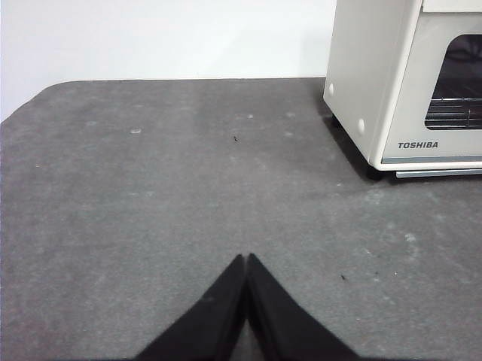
What is the current distance between the fingertips and the cream-white toaster oven? Reply in plain English.
Answer:
Close to 263 millimetres.
